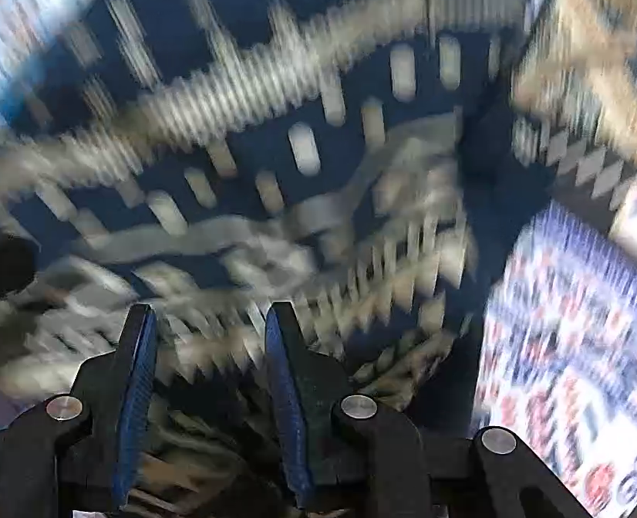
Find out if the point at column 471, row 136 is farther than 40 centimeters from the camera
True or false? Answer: false
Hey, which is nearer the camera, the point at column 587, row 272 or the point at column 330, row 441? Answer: the point at column 330, row 441
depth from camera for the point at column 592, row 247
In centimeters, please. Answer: roughly 17.4 centimeters
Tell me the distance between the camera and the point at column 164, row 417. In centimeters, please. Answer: roughly 16.8 centimeters
